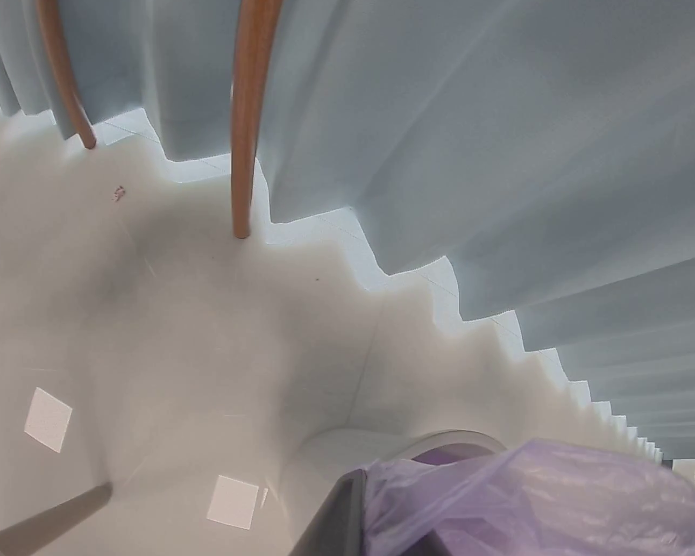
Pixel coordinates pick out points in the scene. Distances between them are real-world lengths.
the spot at pixel (276, 309) → the spot at pixel (608, 204) length	482 mm
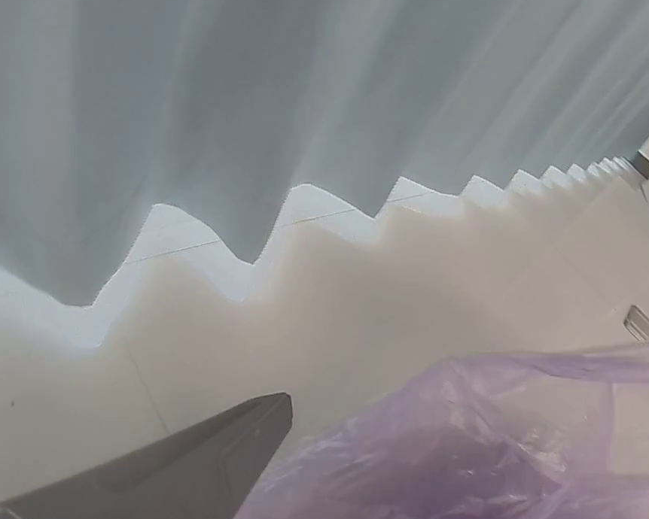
the spot at pixel (619, 335) → the spot at pixel (371, 352) length	538 mm
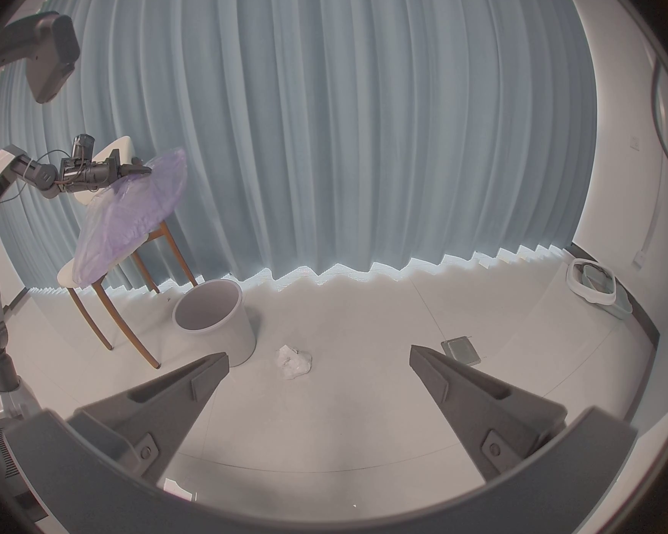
the spot at pixel (394, 226) → the spot at pixel (275, 395) length	796 mm
